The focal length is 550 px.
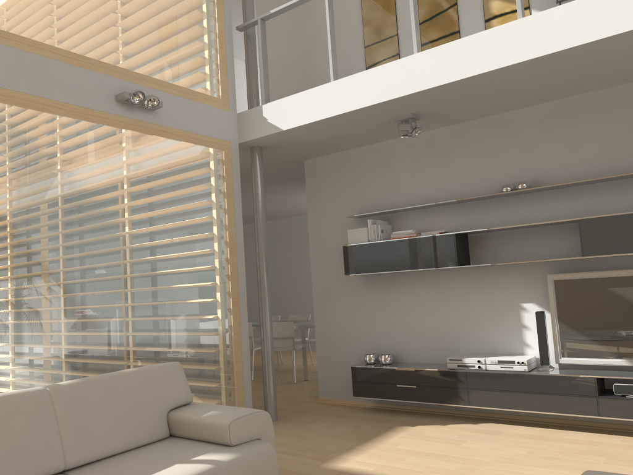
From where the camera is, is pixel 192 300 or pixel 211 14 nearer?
pixel 192 300

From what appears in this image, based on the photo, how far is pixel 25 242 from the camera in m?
3.63

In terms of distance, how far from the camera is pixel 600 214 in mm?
4413

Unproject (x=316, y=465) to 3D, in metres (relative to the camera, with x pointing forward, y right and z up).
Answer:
(3.91, 0.00, -1.62)

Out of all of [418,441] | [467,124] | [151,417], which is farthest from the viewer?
[467,124]

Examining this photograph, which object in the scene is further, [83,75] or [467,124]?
[467,124]

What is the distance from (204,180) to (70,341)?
1.82 meters

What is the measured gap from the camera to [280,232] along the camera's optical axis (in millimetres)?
11428

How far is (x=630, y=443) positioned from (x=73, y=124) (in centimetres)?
463

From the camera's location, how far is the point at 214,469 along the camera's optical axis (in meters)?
2.72

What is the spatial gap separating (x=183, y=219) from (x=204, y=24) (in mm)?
1904

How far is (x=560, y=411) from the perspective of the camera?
14.0 feet

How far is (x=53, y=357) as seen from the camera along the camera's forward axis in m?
3.69

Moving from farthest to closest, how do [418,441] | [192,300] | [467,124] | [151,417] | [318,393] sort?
[318,393], [467,124], [192,300], [418,441], [151,417]

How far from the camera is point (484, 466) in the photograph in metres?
3.67

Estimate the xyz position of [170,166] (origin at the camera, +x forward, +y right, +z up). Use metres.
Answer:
(4.65, -1.24, 0.61)

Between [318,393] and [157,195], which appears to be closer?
[157,195]

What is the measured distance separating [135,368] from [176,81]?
2.63m

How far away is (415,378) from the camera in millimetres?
5018

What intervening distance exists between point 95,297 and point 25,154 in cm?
109

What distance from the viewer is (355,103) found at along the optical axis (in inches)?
179

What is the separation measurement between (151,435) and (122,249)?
1.58 metres

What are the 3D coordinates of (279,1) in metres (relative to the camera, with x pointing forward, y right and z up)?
(6.56, -0.44, 2.82)
